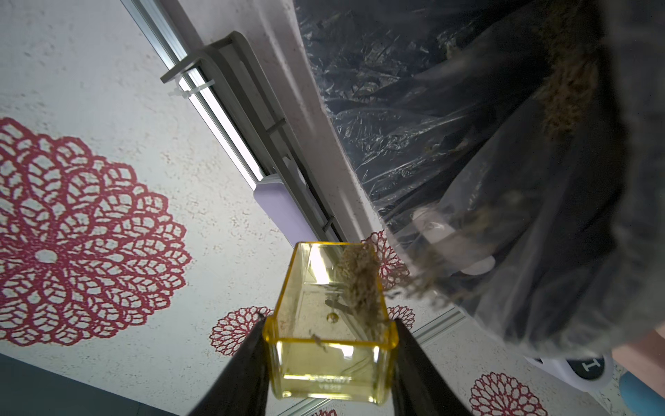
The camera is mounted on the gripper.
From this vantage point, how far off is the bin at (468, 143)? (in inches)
7.8 in
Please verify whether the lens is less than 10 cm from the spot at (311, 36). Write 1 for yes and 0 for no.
0
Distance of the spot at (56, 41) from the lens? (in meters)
0.254 m
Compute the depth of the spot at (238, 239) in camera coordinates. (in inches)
17.2 in
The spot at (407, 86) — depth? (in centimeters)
20.5 cm
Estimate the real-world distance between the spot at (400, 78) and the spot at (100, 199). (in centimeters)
42.6 cm
